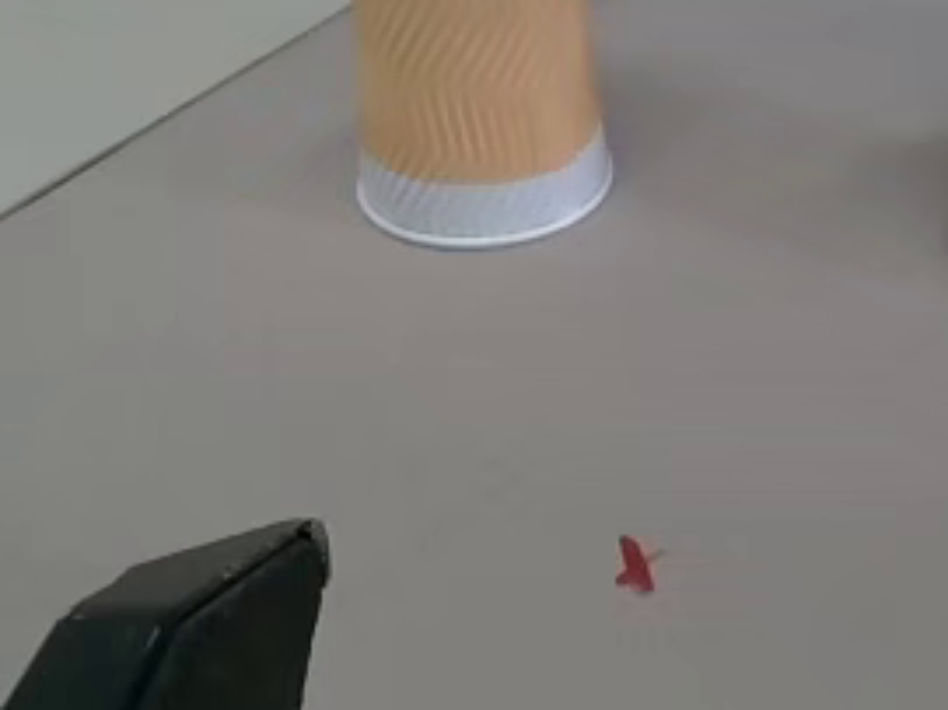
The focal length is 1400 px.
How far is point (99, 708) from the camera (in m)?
0.070
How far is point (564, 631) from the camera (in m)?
0.257
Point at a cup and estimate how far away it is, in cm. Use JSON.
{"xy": [480, 110], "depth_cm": 33.9}
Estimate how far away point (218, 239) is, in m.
0.363
